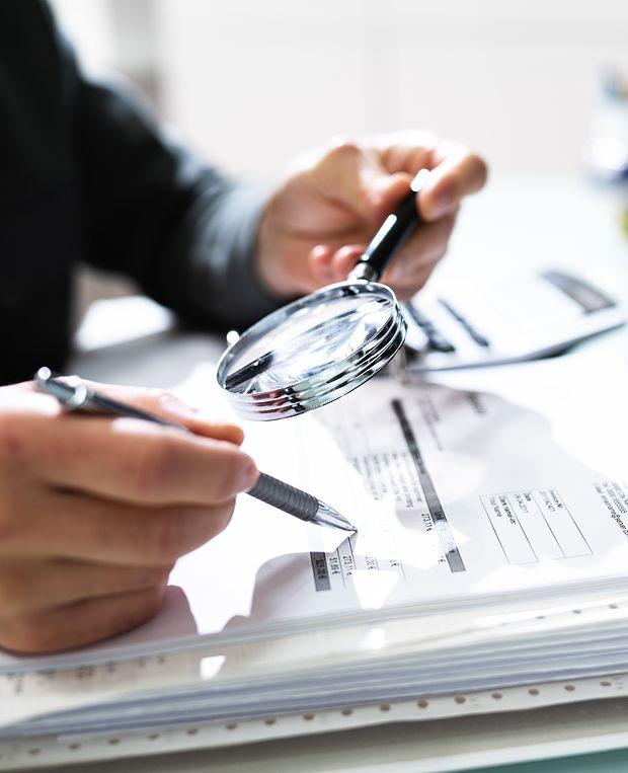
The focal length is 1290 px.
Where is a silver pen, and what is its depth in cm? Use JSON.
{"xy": [262, 486], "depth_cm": 46.9}
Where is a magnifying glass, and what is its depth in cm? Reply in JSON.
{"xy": [322, 335], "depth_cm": 55.4}
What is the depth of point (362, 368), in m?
0.512
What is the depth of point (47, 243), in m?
0.813
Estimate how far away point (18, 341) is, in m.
0.814
